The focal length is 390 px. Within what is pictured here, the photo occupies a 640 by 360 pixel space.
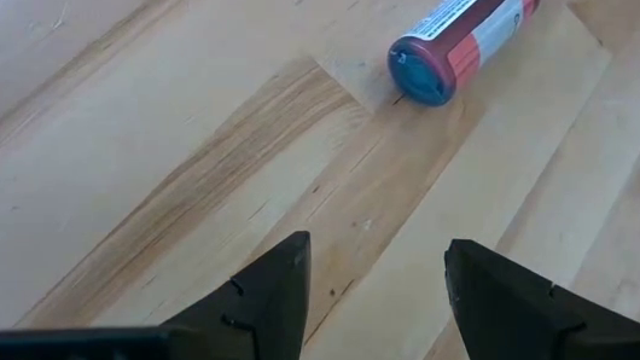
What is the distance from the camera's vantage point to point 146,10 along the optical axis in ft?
0.534

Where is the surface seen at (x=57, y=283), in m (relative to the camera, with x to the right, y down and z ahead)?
(-0.091, 0.036, 0.140)

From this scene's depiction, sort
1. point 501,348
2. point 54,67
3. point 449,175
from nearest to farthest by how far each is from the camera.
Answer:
1. point 501,348
2. point 54,67
3. point 449,175

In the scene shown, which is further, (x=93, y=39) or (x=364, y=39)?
(x=364, y=39)

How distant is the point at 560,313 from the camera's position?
0.062m

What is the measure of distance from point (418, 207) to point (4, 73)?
169 mm

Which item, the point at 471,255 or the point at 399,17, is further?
the point at 399,17

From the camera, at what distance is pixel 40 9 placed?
154 mm

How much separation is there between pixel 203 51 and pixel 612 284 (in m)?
0.234

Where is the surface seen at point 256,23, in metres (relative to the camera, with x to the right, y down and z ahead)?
(-0.027, -0.068, 0.173)

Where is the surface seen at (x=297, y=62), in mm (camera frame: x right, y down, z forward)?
(-10, -52, 175)

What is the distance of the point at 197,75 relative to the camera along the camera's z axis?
163 millimetres

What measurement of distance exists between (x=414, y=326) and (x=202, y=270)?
9.3 cm

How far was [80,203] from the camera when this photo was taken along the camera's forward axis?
14.6cm

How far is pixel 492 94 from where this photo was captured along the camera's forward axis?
19.7cm

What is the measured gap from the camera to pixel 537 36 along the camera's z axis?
0.211 metres

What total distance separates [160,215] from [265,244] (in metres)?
0.041

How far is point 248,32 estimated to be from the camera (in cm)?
17.1

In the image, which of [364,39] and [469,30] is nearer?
[469,30]

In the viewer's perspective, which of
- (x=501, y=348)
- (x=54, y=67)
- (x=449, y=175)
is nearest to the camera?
(x=501, y=348)

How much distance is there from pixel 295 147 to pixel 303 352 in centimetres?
8.3

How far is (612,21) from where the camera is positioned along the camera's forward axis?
0.229 meters

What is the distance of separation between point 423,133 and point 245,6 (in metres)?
0.098
